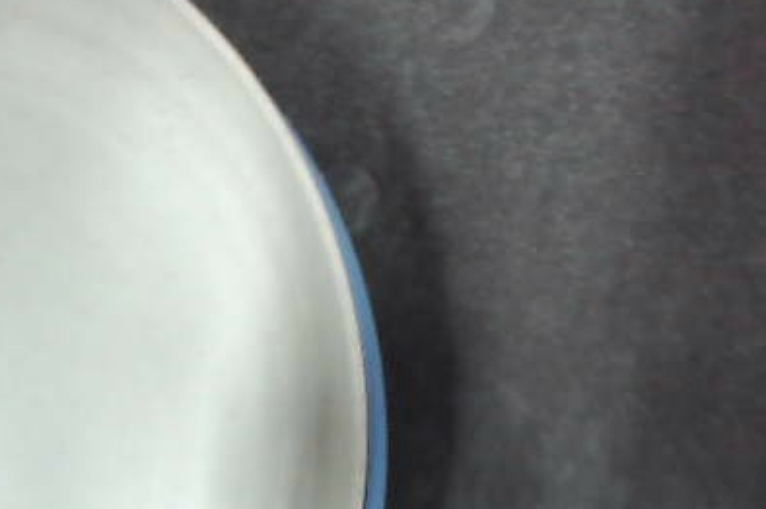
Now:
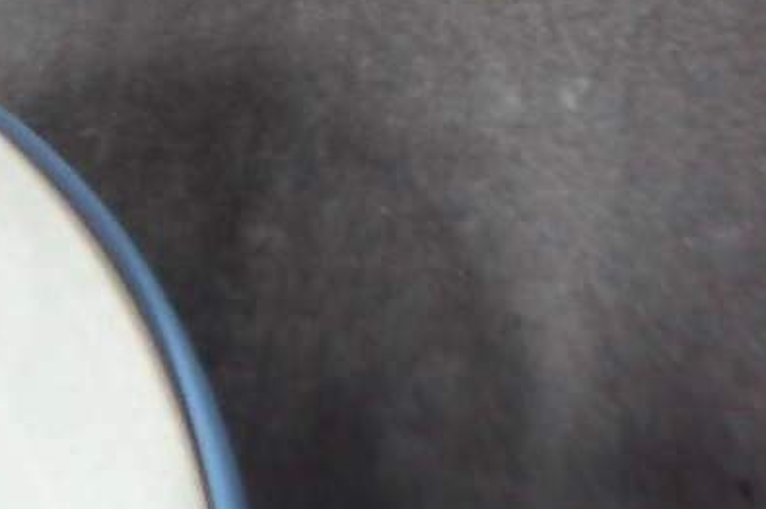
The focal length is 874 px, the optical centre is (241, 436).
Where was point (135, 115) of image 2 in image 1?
out of view
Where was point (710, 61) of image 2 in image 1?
out of view
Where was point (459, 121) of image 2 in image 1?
out of view
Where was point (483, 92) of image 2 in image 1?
out of view
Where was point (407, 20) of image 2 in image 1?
out of view
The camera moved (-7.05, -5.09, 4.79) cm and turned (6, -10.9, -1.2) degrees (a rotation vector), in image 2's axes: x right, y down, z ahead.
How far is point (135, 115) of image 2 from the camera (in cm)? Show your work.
In image 1: out of view, so can't triangulate
Estimated depth ≈ 22.8 cm
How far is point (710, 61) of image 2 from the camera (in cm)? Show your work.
In image 1: out of view, so can't triangulate
Estimated depth ≈ 16.6 cm
